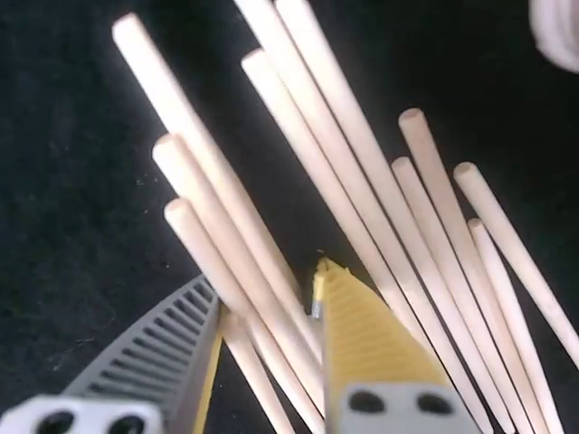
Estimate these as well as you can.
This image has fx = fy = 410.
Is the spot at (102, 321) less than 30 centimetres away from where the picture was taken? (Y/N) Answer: Y.
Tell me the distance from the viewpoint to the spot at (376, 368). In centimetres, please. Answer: 8.7 centimetres.
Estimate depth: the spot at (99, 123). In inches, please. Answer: 4.2 inches.
